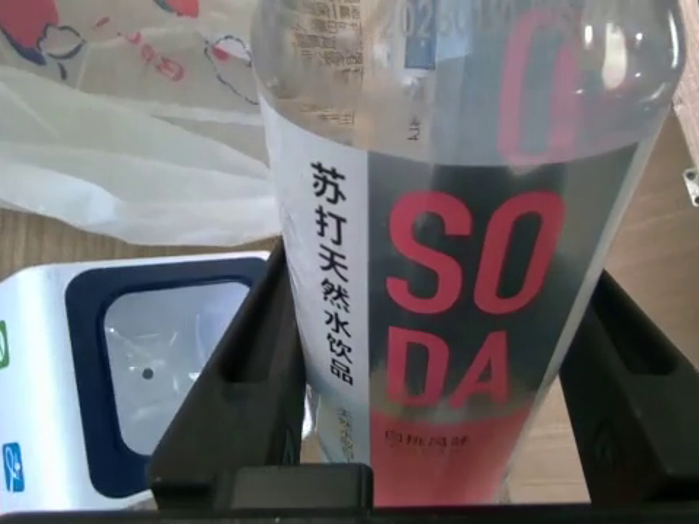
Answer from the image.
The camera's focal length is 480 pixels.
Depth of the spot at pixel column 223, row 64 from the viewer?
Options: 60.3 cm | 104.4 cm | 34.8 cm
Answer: 34.8 cm
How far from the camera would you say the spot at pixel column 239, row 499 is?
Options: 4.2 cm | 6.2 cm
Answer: 6.2 cm
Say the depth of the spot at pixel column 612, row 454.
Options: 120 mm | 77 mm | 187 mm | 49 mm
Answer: 77 mm
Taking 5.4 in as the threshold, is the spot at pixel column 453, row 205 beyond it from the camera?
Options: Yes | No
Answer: No
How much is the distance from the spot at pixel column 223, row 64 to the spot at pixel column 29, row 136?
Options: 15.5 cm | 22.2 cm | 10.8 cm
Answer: 15.5 cm
